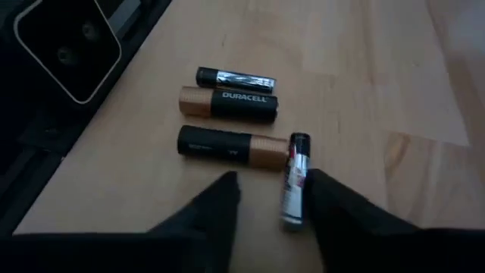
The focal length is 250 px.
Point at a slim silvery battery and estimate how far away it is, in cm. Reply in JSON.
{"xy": [295, 180], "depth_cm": 9.1}
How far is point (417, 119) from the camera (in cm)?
11.4
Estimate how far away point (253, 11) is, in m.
0.149
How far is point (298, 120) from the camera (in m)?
0.110
